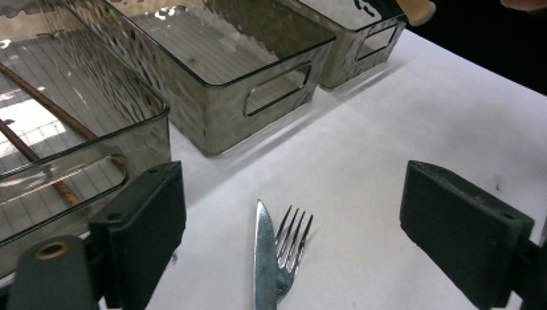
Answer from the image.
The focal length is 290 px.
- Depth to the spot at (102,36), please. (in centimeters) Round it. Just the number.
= 29
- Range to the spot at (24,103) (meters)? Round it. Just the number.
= 0.25
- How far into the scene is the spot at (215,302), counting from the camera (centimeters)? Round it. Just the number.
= 18
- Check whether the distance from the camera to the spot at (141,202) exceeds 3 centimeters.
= Yes
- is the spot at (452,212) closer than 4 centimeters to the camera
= No
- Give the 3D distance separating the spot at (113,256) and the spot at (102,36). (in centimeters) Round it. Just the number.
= 30
